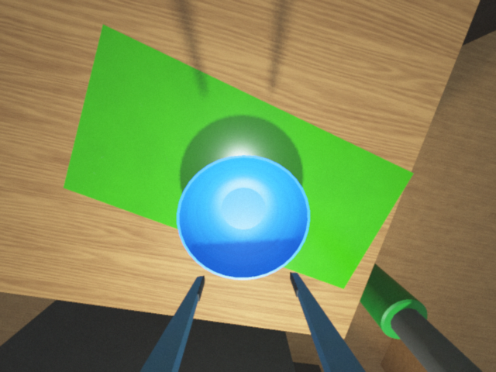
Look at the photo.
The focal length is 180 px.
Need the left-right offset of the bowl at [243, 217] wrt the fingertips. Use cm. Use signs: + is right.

-0.3

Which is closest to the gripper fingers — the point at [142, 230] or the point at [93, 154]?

point at [142, 230]

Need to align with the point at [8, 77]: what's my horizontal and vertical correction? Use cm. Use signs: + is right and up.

(-32.1, 18.9)

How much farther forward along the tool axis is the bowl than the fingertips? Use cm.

16.2

